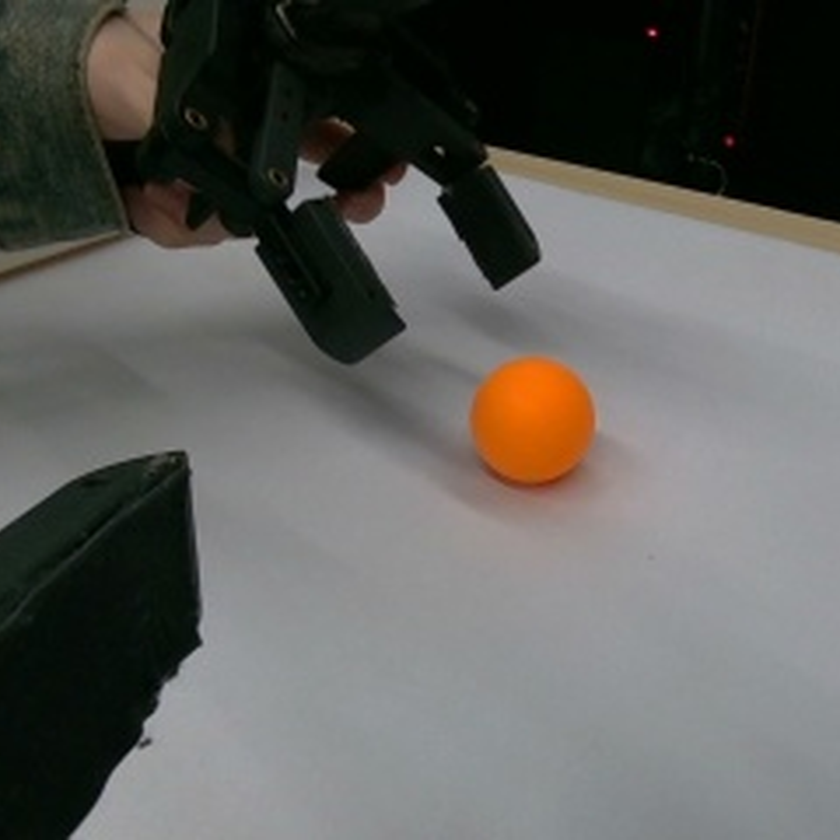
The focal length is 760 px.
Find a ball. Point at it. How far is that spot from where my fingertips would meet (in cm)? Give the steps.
Where the fingertips would meet: at (549, 463), depth ≈ 11.2 cm
Ball: at (537, 421), depth ≈ 22.9 cm
Ahead = object depth − fingertip depth = 22.9 − 11.2 = 11.7 cm
Right of the fingertips ≈ 0.6 cm
Down from the fingertips ≈ -0.6 cm
Distance = √(ahead² + right² + down²) = √(11.7² + 0.6² + (-0.6)²) = 11.7 cm
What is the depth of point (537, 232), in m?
0.428
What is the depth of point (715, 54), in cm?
168.8
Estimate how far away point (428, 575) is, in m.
0.224
